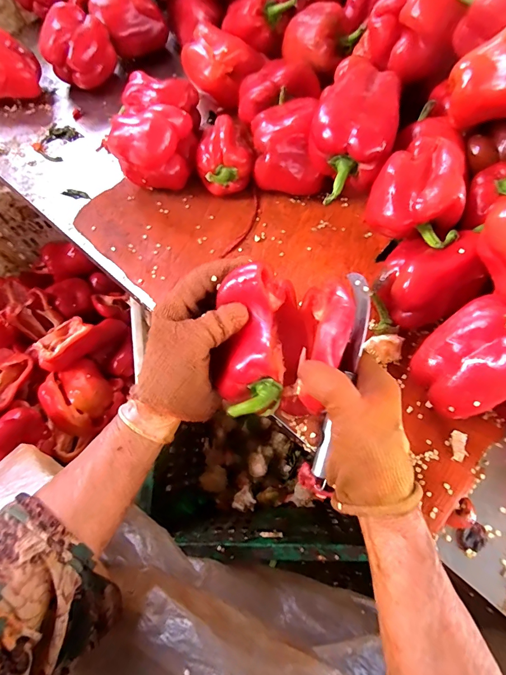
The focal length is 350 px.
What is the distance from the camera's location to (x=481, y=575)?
0.297 m

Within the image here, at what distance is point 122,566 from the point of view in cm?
30.6

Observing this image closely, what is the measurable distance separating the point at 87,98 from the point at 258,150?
0.332m

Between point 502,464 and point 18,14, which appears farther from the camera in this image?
point 18,14

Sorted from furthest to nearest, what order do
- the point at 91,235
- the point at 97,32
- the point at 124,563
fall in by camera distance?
1. the point at 97,32
2. the point at 91,235
3. the point at 124,563

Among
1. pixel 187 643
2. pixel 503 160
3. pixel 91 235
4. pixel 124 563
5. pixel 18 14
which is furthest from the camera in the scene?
pixel 18 14

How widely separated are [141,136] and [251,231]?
157 mm

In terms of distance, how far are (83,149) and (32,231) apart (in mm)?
297

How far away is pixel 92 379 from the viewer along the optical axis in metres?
0.563

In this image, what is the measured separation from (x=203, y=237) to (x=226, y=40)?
0.859 feet

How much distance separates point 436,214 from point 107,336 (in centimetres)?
48.6

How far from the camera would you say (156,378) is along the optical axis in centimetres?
28.6

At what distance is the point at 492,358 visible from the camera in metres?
0.275

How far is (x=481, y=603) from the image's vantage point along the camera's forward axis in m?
0.288

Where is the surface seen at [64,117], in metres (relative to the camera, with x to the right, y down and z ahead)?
(-0.287, -0.334, 0.537)

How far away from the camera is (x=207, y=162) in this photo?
0.410 metres

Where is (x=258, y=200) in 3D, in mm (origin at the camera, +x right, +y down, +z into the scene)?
(8, -177, 458)

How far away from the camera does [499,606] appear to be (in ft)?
0.936

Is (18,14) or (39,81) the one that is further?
(18,14)

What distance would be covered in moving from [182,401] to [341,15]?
507mm

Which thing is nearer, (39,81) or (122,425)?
(122,425)

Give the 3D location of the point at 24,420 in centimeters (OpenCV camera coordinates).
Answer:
(-30.2, 11.0, 46.7)

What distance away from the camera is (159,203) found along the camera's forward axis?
455 mm
